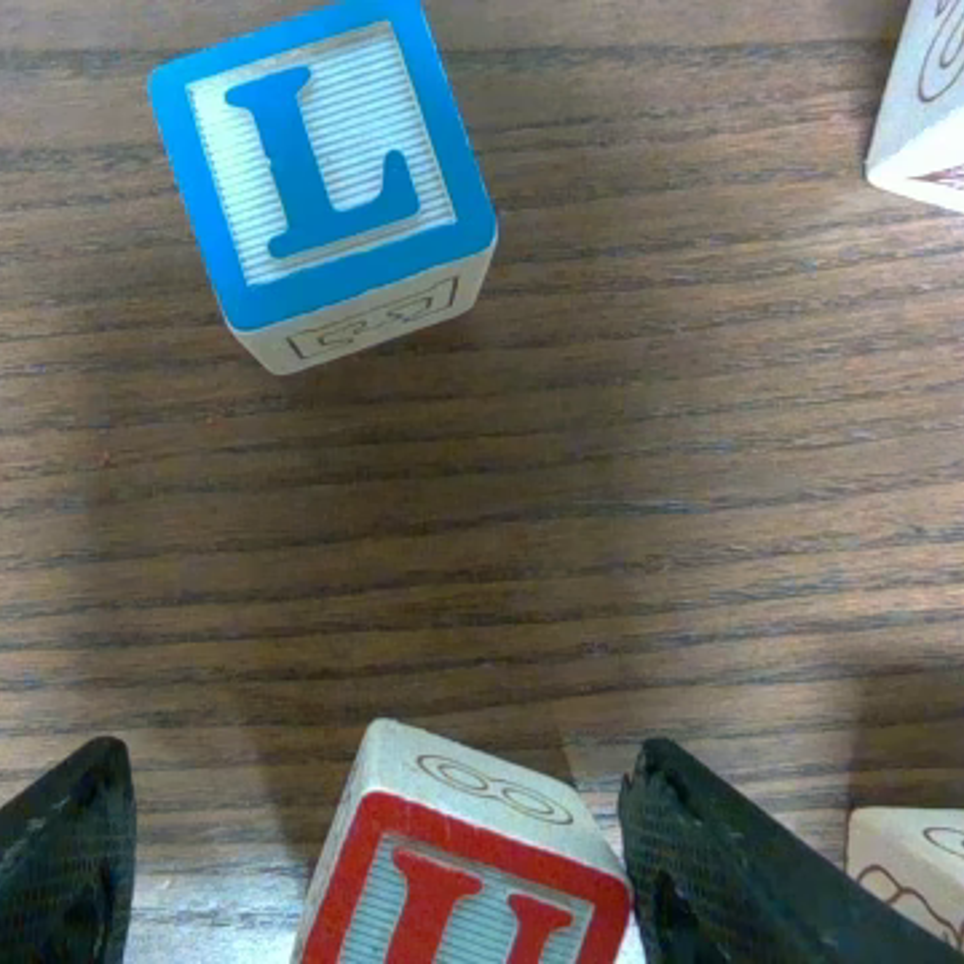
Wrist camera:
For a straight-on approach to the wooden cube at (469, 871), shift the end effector 1.1 cm right and 0.0 cm down.
